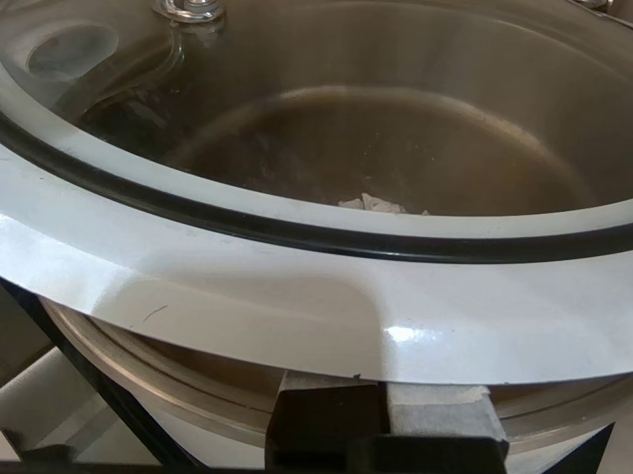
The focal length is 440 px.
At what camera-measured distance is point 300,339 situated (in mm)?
77

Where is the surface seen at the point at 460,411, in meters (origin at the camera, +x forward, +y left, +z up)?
(0.070, -0.024, -0.028)

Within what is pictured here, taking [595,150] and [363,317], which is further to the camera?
[595,150]

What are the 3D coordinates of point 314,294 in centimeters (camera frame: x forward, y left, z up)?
(7.9, 0.0, -1.0)

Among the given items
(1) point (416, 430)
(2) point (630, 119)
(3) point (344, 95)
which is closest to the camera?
(1) point (416, 430)

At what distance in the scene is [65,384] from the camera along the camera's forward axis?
24.6cm

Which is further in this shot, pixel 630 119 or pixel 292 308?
pixel 630 119

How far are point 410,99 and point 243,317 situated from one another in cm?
24.0

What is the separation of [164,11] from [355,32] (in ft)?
0.382

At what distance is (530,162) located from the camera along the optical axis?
24.0 centimetres

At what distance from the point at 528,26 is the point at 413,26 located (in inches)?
2.62

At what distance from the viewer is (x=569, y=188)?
0.217m

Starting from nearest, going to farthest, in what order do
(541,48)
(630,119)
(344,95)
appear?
1. (630,119)
2. (541,48)
3. (344,95)

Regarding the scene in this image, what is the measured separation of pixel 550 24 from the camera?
0.235 metres

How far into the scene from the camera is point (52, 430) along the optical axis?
23.0cm

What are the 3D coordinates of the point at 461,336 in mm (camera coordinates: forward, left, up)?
(75, -25, -17)

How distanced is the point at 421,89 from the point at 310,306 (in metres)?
0.238

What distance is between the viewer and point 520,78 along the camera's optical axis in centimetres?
24.5

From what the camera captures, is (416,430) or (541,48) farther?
(541,48)

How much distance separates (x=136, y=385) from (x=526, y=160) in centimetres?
22.4

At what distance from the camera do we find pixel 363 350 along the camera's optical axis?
2.98 inches

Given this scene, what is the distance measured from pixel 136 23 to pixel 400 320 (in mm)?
196

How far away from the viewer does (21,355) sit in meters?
0.260
